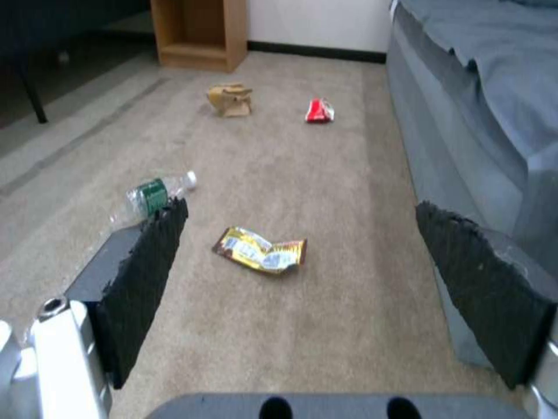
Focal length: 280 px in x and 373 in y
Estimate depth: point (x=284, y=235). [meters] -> Approximately 0.674 meters
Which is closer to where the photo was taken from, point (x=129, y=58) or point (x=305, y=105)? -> Point (x=305, y=105)
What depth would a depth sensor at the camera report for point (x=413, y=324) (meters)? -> Approximately 0.523 meters
